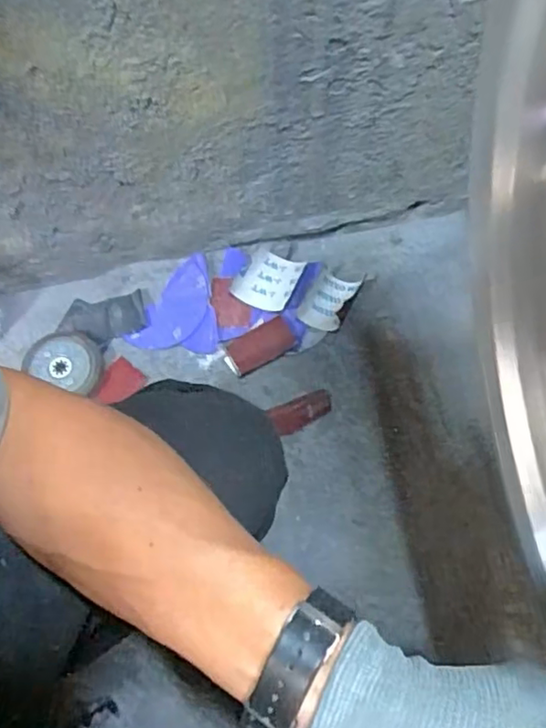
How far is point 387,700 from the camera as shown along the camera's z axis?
0.257m

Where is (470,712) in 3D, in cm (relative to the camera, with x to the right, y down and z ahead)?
(7.7, 13.6, 25.0)

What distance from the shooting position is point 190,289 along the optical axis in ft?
2.894

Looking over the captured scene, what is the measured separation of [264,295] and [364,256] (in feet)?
0.543

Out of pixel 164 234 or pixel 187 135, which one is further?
pixel 164 234

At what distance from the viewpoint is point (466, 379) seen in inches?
34.19

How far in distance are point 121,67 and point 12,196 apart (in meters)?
0.223

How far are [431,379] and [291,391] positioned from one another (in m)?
0.195

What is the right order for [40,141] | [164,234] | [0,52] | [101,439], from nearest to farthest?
[101,439]
[0,52]
[40,141]
[164,234]

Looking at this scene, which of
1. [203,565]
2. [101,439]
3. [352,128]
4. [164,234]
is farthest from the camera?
[164,234]

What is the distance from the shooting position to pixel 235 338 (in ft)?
2.893

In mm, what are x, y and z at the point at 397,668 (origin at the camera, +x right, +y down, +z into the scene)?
(52, 128, 268)

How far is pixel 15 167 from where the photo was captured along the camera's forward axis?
0.696 metres

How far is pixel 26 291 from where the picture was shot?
893 millimetres

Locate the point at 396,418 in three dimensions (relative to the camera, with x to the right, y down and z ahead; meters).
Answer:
(0.166, 0.072, 0.850)

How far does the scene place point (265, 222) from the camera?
87.5cm

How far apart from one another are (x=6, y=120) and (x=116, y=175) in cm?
13.6

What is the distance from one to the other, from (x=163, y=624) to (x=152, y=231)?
63.4cm

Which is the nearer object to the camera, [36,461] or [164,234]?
[36,461]

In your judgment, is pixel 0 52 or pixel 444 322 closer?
pixel 0 52

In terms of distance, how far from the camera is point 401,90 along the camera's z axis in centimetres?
71.0

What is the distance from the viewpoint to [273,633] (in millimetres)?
282

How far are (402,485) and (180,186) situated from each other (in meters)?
0.477
